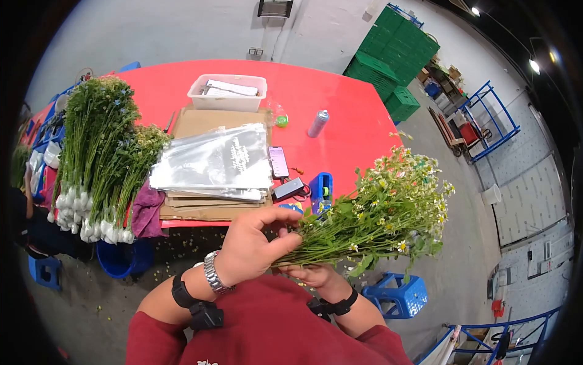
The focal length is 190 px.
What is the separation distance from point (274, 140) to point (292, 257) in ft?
2.687

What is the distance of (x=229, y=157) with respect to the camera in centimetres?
73.3

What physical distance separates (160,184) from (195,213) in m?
0.196

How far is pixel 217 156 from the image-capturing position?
0.724m

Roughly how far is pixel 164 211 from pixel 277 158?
22.08 inches

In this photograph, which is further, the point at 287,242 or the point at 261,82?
the point at 261,82

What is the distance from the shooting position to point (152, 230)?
616 millimetres

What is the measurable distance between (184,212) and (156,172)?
0.680 ft

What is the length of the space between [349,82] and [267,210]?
1659 mm

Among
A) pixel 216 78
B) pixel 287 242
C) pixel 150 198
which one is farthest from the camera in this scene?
pixel 216 78

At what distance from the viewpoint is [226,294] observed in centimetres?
31.3

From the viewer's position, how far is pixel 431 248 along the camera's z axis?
18.7 centimetres

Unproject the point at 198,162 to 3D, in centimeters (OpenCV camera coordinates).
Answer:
(-36.3, -8.0, 67.3)

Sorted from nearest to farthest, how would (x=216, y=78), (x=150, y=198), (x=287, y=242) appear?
1. (x=287, y=242)
2. (x=150, y=198)
3. (x=216, y=78)

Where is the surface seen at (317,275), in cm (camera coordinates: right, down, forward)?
(4.4, 16.0, 29.7)

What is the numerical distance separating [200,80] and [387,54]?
276.3 cm

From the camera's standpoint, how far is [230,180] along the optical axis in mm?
715

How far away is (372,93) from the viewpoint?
4.913 ft

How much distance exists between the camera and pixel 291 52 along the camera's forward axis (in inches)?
75.71

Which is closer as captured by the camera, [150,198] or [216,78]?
[150,198]

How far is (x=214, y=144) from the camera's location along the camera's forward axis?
0.717 m

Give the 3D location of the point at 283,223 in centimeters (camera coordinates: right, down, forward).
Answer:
(-1.3, 6.4, 28.8)

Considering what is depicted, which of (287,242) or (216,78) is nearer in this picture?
(287,242)
